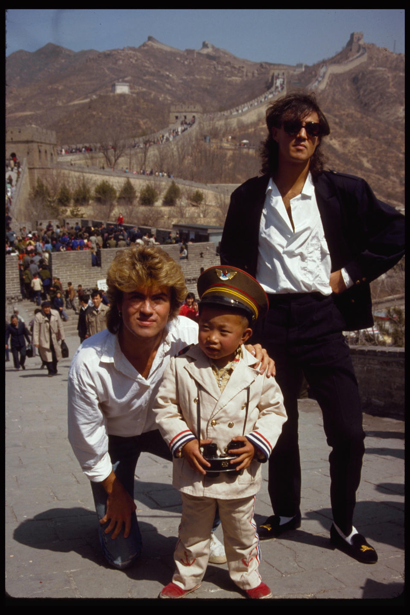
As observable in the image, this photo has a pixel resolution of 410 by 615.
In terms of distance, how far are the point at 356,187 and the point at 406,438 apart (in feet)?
4.02

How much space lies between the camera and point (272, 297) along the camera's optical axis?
297 cm

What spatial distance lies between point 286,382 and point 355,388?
0.33 meters

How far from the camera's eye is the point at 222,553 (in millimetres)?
2930

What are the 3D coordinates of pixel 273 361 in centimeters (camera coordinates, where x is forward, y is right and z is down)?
(281, 32, 25)

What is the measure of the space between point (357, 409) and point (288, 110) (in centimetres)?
148

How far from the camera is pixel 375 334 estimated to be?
9.53 metres

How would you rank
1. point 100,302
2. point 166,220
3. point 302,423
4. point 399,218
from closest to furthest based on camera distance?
1. point 399,218
2. point 302,423
3. point 100,302
4. point 166,220

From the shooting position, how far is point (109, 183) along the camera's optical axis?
2000 inches

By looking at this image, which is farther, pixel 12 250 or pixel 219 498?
pixel 12 250

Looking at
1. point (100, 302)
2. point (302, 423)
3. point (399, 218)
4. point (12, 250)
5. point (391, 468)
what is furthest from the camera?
point (12, 250)

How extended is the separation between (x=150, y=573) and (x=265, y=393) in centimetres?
103

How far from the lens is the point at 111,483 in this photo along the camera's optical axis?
3.00 metres

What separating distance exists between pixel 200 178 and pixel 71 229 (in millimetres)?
34023

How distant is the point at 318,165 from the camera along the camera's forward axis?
306cm

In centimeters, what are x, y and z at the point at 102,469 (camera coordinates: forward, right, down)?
(296, -50, 79)

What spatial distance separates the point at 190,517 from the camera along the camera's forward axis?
2.59 m

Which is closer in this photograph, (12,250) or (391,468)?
(391,468)

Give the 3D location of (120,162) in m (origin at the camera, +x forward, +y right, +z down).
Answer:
(61.12, -8.56, -14.63)

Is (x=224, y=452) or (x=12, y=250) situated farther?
(x=12, y=250)

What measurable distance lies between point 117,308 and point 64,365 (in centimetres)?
1063

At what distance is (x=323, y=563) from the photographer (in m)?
2.79

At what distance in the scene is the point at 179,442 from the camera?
2.49 metres
